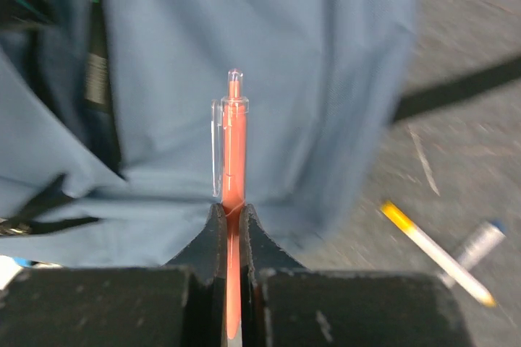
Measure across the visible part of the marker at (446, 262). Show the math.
Physical span: about 15.0 cm
Opposite edges: (383, 204), (494, 306)
Apparent span = sqrt((494 - 383)^2 + (306 - 204)^2) = 151 px
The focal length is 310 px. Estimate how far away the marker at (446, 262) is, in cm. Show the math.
Depth = focal length * physical span / apparent span = 310 * 15.0 / 151 = 30.8 cm
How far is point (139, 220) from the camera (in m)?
0.247
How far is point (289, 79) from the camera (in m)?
0.220
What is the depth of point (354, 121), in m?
0.206
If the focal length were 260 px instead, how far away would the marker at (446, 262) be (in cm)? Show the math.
Depth = focal length * physical span / apparent span = 260 * 15.0 / 151 = 25.8 cm
